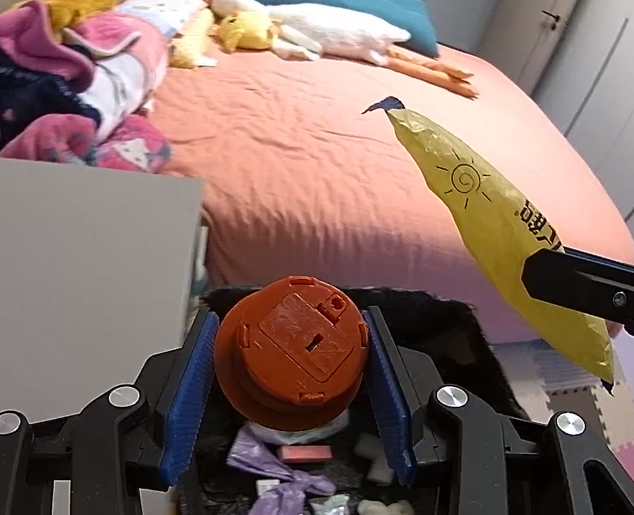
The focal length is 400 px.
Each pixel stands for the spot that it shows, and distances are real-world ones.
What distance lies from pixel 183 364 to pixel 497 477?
2.78 inches

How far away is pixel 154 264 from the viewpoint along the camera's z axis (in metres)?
0.285

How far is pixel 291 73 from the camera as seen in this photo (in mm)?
1189

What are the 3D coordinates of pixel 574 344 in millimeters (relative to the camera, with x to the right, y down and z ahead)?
(98, 35, 129)

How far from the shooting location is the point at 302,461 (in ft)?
1.567

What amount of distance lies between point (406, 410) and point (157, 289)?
0.234 meters

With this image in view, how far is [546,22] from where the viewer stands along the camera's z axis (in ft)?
6.471

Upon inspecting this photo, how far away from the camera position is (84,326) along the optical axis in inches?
9.27

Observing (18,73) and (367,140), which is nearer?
(18,73)

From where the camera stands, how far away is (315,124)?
1022 mm

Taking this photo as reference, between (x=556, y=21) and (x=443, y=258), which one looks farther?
(x=556, y=21)

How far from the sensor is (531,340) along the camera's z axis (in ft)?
4.416

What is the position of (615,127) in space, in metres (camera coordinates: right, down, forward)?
(1.609, -0.647, 1.636)

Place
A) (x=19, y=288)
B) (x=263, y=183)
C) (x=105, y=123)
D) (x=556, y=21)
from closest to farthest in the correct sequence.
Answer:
(x=19, y=288) → (x=105, y=123) → (x=263, y=183) → (x=556, y=21)

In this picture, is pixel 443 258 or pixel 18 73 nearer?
pixel 18 73

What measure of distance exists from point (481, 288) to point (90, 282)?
0.933 meters

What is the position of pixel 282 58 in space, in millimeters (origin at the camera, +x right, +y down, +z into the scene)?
(-111, -672, 1253)

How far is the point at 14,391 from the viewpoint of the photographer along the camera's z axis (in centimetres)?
18.9

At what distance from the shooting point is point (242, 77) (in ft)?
3.597

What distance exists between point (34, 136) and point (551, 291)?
1.639 feet

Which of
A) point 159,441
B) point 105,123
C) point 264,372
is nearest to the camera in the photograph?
point 159,441

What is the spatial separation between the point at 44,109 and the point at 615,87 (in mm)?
2428

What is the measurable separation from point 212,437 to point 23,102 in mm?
479
